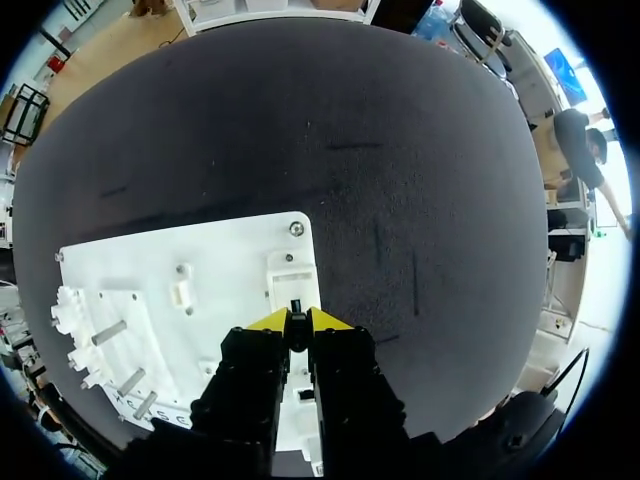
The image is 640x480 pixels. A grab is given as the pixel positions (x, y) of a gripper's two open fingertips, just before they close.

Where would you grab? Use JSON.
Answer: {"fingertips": [[166, 292], [203, 293]]}

